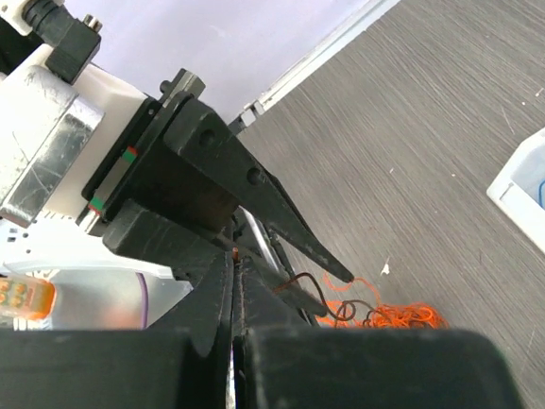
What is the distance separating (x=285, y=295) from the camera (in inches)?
8.02

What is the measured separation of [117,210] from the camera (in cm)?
16.1

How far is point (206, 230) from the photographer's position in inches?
7.64

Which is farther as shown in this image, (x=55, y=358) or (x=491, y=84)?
(x=491, y=84)

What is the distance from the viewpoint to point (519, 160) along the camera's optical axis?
0.373 metres

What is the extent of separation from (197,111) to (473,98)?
1.405 ft

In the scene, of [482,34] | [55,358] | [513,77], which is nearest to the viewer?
[55,358]

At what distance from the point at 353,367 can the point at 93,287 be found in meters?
0.777

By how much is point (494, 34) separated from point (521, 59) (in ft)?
0.168

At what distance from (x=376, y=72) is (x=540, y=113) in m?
0.205

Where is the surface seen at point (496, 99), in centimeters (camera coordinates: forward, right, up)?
(47.4, 24.7, 11.6)

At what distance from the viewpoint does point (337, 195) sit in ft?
1.748

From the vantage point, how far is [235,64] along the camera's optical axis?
0.678 m

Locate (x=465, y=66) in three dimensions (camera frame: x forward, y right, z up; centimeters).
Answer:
(50.7, 22.9, 16.4)

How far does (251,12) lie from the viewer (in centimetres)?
62.2

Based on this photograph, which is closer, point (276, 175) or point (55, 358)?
point (55, 358)

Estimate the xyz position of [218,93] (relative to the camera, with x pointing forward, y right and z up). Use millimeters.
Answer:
(707, -94, 193)

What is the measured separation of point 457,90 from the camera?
50.2 cm

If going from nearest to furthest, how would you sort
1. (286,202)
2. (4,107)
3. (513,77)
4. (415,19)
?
(4,107) → (286,202) → (513,77) → (415,19)

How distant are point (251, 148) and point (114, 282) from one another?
335 mm

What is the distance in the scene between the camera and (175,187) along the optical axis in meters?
0.176

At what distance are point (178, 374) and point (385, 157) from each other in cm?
50.7

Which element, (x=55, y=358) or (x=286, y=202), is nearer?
(x=55, y=358)
